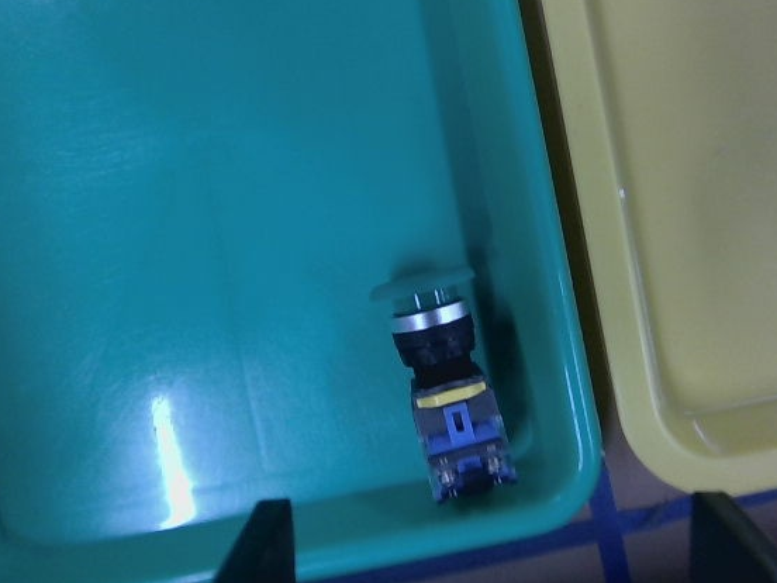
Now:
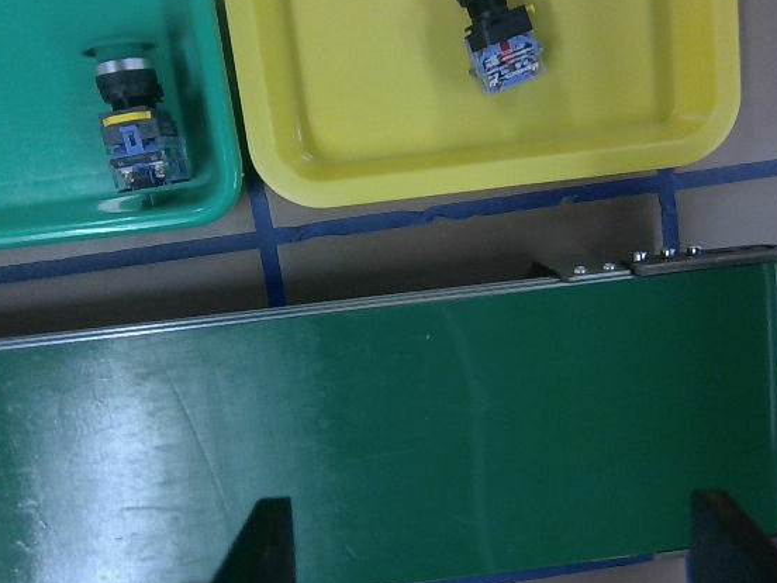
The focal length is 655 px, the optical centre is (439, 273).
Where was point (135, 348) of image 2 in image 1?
out of view
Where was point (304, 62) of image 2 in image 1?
[657, 276]
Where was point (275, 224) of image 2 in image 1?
[618, 505]
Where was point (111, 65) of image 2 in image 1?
[420, 319]
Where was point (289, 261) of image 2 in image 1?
[641, 561]
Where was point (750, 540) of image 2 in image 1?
on the gripper
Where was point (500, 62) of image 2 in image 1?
out of view
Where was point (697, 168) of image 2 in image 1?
out of view
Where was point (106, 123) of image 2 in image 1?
[422, 403]
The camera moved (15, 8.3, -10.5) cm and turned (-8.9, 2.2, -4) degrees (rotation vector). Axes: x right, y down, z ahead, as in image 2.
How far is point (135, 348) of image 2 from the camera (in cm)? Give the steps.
In image 1: out of view, so can't triangulate
Depth ≈ 31.5 cm
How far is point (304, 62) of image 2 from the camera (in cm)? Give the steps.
In image 1: (657, 276)
Lens distortion: small
Without the rotation = (657, 276) rotated by (8.9, -2.2, 4) degrees = (634, 189)
Shift in x = 634 - 304 = 330 px
Pixels from centre = 634 - 439 = 195 px
Depth = (focal length · move right - pixels from centre · move ahead) / shift = (655 · 15 - 195 · (-10.5)) / 330 = (9825 - (-2047.5)) / 330 = 11872.5 / 330 = 36.0 cm
